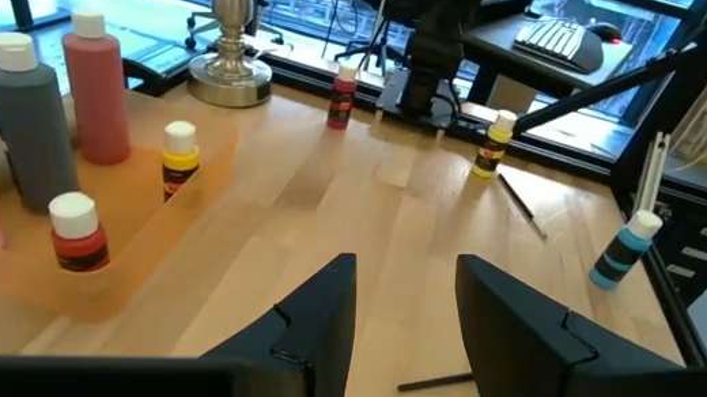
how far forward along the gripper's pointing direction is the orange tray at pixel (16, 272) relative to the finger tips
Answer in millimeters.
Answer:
179 mm
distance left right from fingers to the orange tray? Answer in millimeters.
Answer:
left 262 mm
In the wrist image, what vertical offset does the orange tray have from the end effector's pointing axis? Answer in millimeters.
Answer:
down 104 mm
